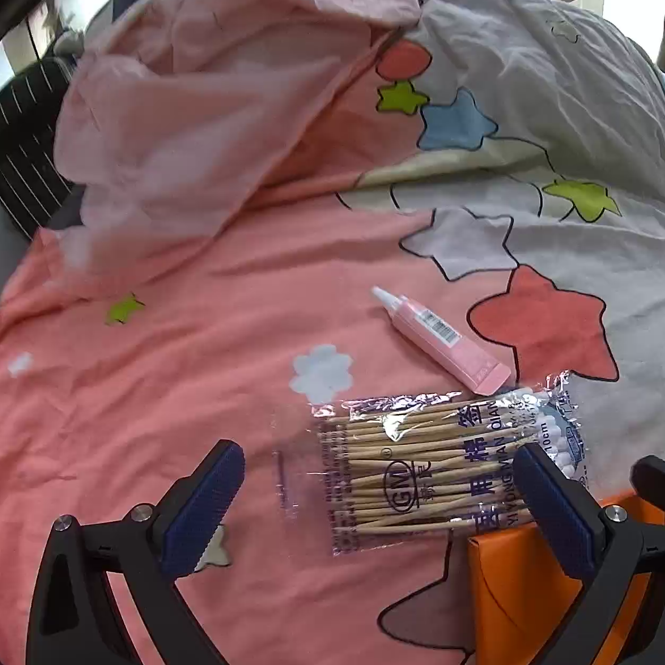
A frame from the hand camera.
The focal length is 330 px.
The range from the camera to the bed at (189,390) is 14cm.
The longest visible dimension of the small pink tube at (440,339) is 7cm.
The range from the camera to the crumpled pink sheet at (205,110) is 15cm.
